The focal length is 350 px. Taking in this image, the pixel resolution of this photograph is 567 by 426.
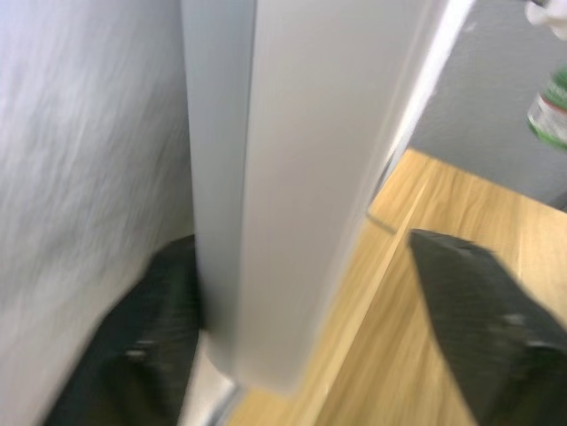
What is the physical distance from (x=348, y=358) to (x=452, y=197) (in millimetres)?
323

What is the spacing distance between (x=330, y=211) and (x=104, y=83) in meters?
0.048

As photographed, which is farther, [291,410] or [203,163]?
[291,410]

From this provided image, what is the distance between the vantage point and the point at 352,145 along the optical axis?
0.058 m

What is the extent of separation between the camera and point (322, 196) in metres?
0.062

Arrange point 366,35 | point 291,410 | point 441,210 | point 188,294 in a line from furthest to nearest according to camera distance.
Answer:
point 441,210
point 291,410
point 188,294
point 366,35

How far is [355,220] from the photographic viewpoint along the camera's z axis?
0.220 feet

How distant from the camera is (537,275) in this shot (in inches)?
16.28

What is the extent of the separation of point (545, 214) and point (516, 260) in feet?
0.465

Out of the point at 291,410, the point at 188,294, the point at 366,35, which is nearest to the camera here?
the point at 366,35

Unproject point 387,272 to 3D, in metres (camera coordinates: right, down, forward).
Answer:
(0.114, 0.066, 0.378)

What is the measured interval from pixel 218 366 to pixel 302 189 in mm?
56

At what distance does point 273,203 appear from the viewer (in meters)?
0.063

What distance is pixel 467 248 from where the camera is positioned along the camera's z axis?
0.075 m

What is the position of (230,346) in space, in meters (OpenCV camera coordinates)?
(-0.012, 0.033, 0.084)

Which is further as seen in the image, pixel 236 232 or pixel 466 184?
pixel 466 184

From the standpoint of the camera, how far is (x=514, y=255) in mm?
434

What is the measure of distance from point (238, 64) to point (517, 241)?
0.514 metres

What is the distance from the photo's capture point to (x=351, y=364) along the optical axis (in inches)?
11.55

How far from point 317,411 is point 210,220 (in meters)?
0.246

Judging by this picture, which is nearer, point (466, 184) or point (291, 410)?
point (291, 410)

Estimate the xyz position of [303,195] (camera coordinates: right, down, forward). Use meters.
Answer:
(0.004, -0.003, 0.062)

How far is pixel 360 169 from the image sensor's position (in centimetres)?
6.0
